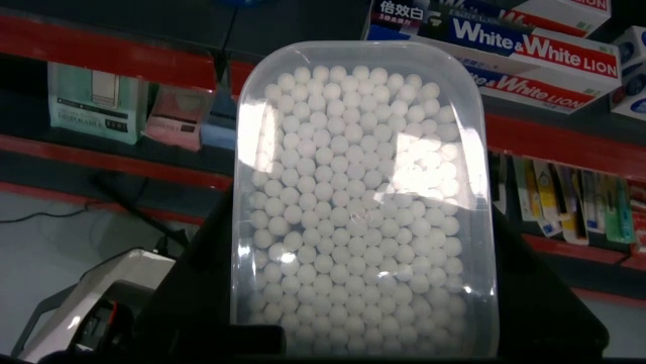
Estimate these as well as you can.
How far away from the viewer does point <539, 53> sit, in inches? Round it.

Roughly 11 inches.

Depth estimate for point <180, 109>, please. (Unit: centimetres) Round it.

Roughly 70 centimetres.

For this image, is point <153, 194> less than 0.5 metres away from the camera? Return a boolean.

False

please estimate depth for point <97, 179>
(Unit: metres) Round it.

Roughly 1.06 metres.

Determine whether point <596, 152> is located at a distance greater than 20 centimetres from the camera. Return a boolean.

True

